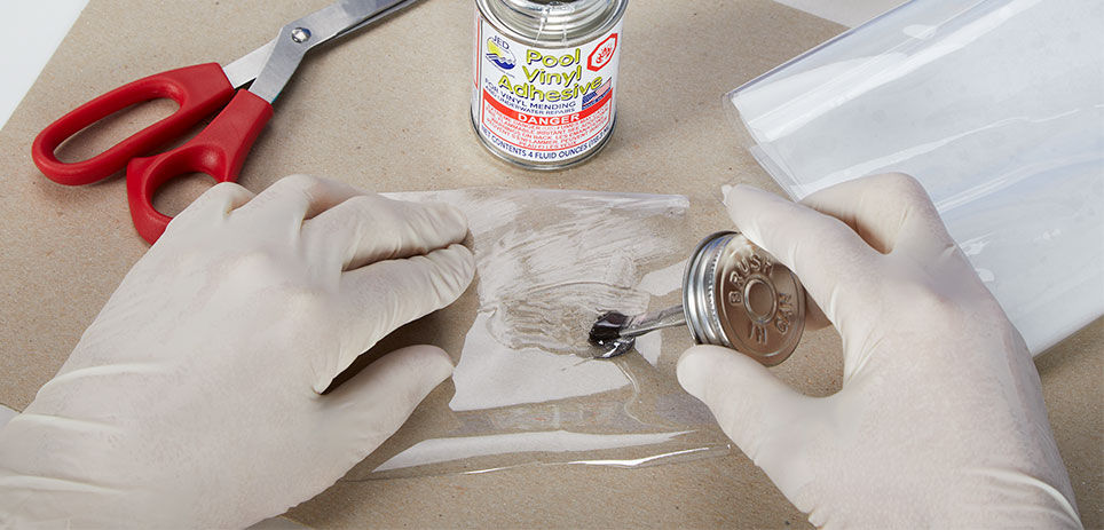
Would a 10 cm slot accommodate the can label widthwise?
yes

